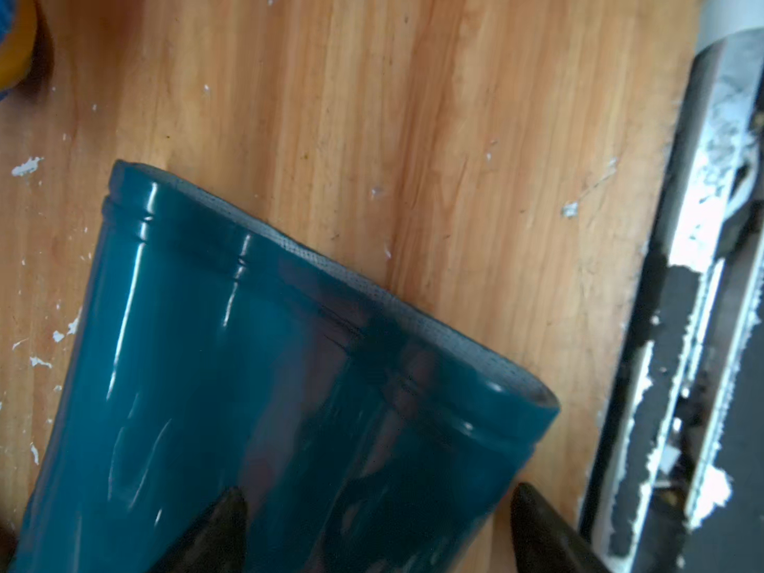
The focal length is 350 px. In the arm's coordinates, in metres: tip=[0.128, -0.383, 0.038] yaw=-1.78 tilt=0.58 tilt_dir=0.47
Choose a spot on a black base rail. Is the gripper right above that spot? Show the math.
Black base rail: at (735, 325)
Spot straight below the gripper: (400, 463)
Error right in the image: about 0.084 m
Error up in the image: about 0.046 m
Image right, in the arm's axes = (cos(yaw), sin(yaw)) = (cos(-1.78), sin(-1.78)) = (-0.208, -0.978)
Image up, in the arm's axes = (-sin(yaw), cos(yaw)) = (0.978, -0.208)
Move = error right * image right + error up * image up = 0.084 * (-0.208, -0.978) + 0.046 * (0.978, -0.208) = (0.028, -0.092) m
Target = tip + move = (0.128, -0.383) + (0.028, -0.092) = (0.156, -0.475) m
Length of the move = sqrt(0.028^2 + (-0.092)^2) = 0.096 m
Lined up (within 0.02 m)? 0.096 >= 0.02, so no
